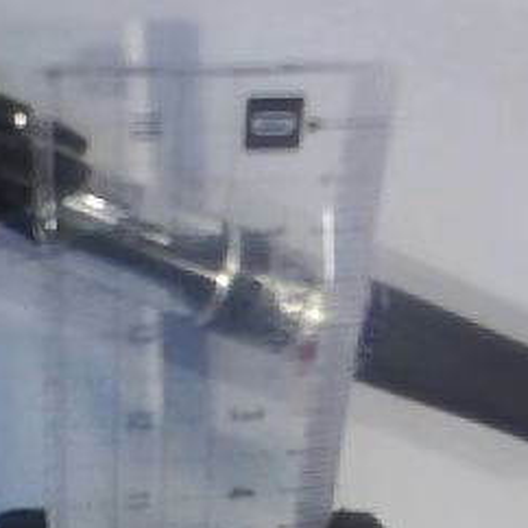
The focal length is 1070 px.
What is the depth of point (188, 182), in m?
0.105
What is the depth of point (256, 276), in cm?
10.9
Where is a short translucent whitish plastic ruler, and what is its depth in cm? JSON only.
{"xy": [195, 430], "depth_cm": 11.5}
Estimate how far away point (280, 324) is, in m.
0.111
